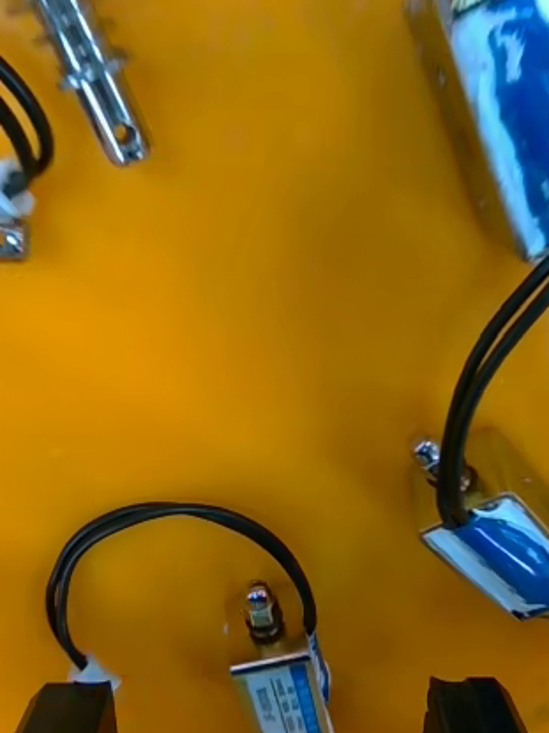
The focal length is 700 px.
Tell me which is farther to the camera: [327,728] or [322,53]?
[327,728]

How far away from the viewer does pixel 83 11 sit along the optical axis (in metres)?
0.068

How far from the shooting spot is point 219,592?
0.121 meters

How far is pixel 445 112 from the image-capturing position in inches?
3.16

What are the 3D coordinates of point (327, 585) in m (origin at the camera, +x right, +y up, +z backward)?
(0.009, -0.039, -0.122)

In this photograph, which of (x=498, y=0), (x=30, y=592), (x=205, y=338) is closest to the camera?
(x=498, y=0)

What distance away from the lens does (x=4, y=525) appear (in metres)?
0.110

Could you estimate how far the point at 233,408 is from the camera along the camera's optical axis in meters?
0.102

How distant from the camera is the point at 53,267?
0.295ft

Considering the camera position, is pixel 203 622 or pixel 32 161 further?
pixel 203 622

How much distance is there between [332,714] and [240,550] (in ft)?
0.165

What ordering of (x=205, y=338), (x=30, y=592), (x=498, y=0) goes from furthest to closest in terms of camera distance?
1. (x=30, y=592)
2. (x=205, y=338)
3. (x=498, y=0)

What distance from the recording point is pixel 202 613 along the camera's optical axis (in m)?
0.124

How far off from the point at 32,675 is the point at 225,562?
0.045 metres

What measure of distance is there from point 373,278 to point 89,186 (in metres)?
0.038

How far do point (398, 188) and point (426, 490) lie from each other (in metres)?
0.044

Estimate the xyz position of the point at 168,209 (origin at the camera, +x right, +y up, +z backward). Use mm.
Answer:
(-13, 20, -87)

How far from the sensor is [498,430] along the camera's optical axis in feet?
0.347

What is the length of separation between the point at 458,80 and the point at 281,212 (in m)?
0.027

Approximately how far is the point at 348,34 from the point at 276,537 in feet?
0.240

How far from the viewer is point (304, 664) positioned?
108 millimetres

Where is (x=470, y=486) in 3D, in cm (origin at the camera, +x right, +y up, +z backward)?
(2.7, -1.7, -9.7)

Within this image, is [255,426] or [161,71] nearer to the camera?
[161,71]
